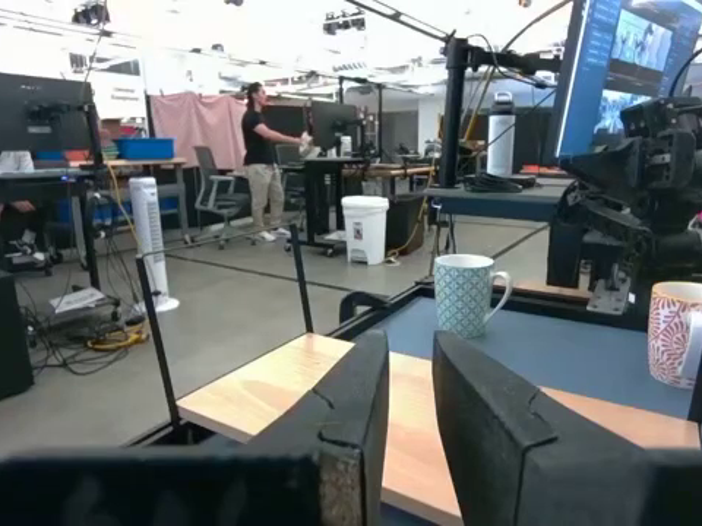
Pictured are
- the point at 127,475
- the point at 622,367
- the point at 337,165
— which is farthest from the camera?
the point at 337,165

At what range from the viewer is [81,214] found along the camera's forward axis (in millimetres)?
3283

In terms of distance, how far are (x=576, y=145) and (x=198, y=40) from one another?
5.289 meters

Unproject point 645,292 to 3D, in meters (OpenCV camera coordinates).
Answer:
(0.437, 0.044, 0.681)

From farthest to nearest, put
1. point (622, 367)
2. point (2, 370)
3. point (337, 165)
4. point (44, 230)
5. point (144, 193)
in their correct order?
point (337, 165) → point (44, 230) → point (144, 193) → point (2, 370) → point (622, 367)

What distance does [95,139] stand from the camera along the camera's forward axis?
3.149 m

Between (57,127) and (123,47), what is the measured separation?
2.568 metres

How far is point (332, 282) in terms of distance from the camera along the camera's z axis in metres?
3.834

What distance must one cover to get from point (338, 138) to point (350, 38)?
1629mm

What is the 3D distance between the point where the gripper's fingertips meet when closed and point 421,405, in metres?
0.326

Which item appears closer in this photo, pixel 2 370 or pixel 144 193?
pixel 2 370

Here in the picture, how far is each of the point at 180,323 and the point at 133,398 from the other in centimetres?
93.4

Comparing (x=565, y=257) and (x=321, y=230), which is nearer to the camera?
(x=565, y=257)

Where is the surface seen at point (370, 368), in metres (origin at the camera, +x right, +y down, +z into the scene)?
(0.004, 0.019, 0.083)

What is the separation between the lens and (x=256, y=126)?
14.721ft

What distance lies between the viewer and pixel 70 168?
3068mm

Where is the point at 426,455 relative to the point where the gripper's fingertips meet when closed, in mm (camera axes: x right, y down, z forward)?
(42, 123, 239)

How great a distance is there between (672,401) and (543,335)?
0.661 ft

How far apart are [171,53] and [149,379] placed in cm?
415.9

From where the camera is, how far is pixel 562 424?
0.063 m

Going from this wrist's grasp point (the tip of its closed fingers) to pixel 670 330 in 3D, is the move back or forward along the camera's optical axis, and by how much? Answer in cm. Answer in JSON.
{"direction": "forward", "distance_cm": 40.6}

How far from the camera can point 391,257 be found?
442.4 cm

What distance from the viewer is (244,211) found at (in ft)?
17.639

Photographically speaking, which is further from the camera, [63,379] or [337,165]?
[337,165]

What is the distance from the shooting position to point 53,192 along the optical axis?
2995mm

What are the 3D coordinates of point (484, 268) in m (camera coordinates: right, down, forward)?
(0.182, 0.007, 0.639)

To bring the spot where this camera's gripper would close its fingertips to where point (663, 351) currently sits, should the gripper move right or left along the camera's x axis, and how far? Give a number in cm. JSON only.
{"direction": "right", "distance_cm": 34.5}
